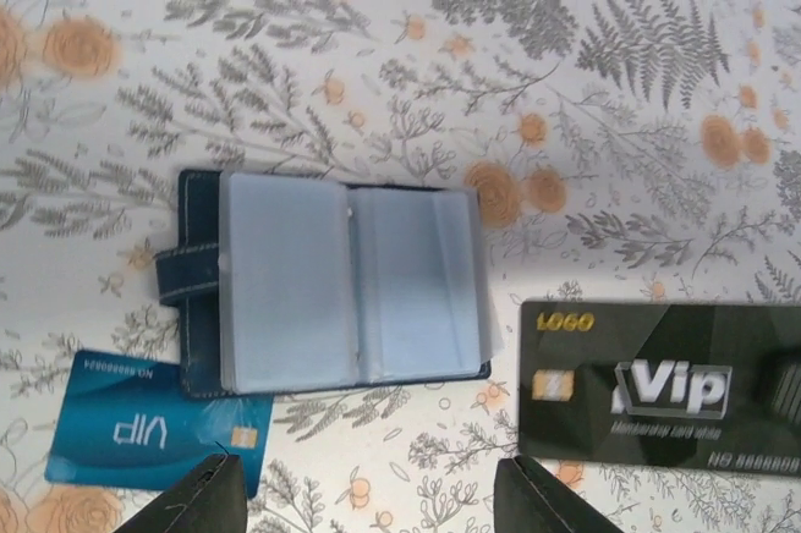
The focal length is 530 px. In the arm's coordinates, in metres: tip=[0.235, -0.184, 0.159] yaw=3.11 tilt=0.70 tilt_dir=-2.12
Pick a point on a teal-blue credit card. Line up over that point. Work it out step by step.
Teal-blue credit card: at (135, 434)
Going straight down, the gripper lands at: (239, 420)
Error right in the image ≈ -0.044 m
Error up in the image ≈ -0.004 m
Image right, in the arm's axes = (cos(yaw), sin(yaw)) = (cos(3.11), sin(3.11)) = (-1.000, 0.032)
Image up, in the arm's axes = (-sin(yaw), cos(yaw)) = (-0.032, -1.000)
Move = error right · image right + error up · image up = -0.044 · (-1.000, 0.032) + (-0.004) · (-0.032, -1.000) = (0.044, 0.003) m
Target = tip + move = (0.235, -0.184) + (0.044, 0.003) = (0.279, -0.181) m
Length of the move = √(0.044² + 0.003²) = 0.044 m
Lined up before moving (within 0.02 m)? 0.044 ≥ 0.02, so no
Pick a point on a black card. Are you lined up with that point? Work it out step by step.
Black card: at (640, 372)
Going straight down, the gripper lands at: (239, 420)
Error right in the image ≈ 0.092 m
Error up in the image ≈ 0.019 m
Image right, in the arm's axes = (cos(yaw), sin(yaw)) = (cos(3.11), sin(3.11)) = (-1.000, 0.032)
Image up, in the arm's axes = (-sin(yaw), cos(yaw)) = (-0.032, -1.000)
Move = error right · image right + error up · image up = 0.092 · (-1.000, 0.032) + 0.019 · (-0.032, -1.000) = (-0.093, -0.016) m
Target = tip + move = (0.235, -0.184) + (-0.093, -0.016) = (0.142, -0.200) m
Length of the move = √((-0.093)² + (-0.016)²) = 0.094 m
Lined up (within 0.02 m)? 0.094 ≥ 0.02, so no
